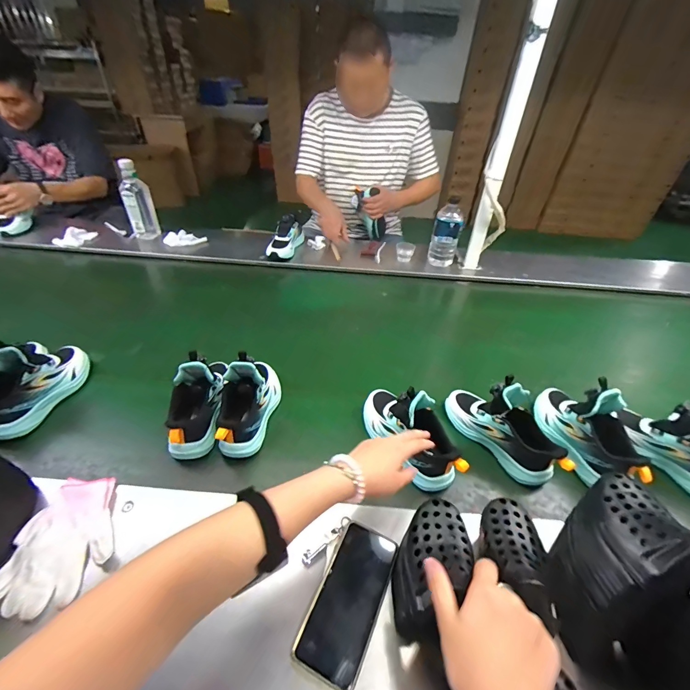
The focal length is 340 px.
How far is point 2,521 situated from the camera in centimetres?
44.3

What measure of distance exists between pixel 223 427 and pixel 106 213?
125.5 centimetres

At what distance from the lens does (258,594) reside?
444 mm

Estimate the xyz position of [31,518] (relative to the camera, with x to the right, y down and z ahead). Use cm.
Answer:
(-42.6, 23.6, 46.7)

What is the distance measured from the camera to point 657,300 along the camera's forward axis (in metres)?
1.05

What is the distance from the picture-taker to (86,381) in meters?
0.69

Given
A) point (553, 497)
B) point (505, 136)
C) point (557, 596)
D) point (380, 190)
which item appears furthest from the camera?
point (380, 190)

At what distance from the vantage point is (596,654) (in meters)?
0.38

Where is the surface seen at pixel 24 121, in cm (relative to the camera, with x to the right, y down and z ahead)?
(-113.6, -79.3, 121.8)

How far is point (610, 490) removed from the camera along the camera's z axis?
403 mm

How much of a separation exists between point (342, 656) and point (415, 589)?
110mm

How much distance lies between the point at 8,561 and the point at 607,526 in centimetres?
71.5

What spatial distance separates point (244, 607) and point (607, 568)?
42.2cm

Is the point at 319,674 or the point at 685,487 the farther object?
the point at 685,487

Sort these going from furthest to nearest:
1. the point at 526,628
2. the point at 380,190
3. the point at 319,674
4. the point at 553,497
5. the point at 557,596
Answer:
the point at 380,190 > the point at 553,497 > the point at 557,596 > the point at 319,674 > the point at 526,628

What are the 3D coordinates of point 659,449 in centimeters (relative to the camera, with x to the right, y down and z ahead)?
(55.4, 18.5, 60.6)

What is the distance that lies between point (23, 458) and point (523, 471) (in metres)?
0.83

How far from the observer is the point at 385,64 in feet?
3.62

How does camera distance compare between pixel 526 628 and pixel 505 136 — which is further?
pixel 505 136

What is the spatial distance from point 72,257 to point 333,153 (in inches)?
37.63

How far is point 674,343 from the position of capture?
998mm

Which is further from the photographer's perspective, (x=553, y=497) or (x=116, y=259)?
(x=116, y=259)

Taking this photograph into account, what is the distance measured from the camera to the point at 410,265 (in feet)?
3.91
